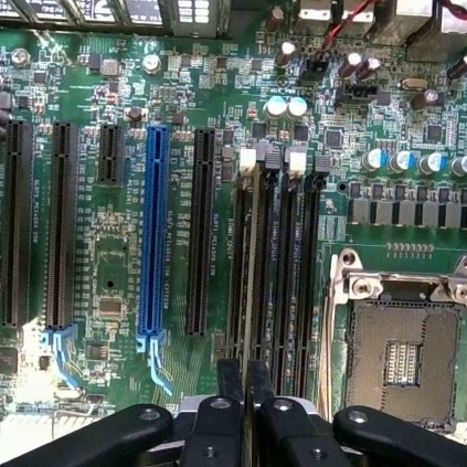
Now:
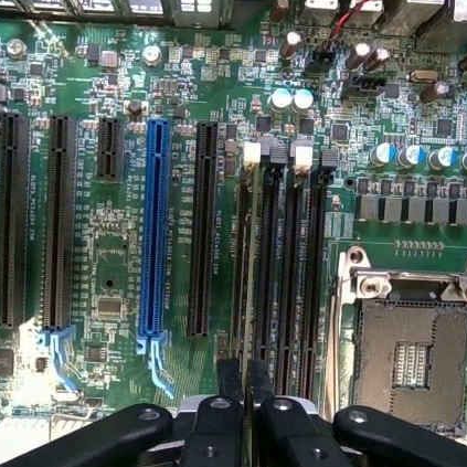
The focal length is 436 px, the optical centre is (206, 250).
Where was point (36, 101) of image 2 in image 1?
[40, 107]
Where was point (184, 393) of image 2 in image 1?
[183, 391]
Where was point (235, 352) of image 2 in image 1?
[233, 352]
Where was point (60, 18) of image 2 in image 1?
[62, 27]
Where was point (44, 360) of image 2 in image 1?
[47, 358]
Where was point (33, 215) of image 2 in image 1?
[37, 218]
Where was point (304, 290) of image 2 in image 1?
[298, 291]
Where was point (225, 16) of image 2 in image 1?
[222, 26]
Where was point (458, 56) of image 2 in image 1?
[448, 65]
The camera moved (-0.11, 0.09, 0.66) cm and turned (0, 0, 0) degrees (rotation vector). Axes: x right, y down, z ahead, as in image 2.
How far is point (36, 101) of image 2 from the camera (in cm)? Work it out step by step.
In image 1: (40, 107)
Lens distortion: small
With the camera's turn undone = (40, 107) rotated by (0, 0, 0) degrees = (40, 107)
Shift in y = 107 - 101 = 6 px, too small to triangulate
Depth ≈ 18.5 cm
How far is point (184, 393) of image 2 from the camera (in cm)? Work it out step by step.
In image 1: (183, 391)
Lens distortion: small
With the camera's turn undone = (183, 391) rotated by (0, 0, 0) degrees = (183, 391)
Shift in y = 391 - 393 = -2 px, too small to triangulate
Depth ≈ 19.2 cm
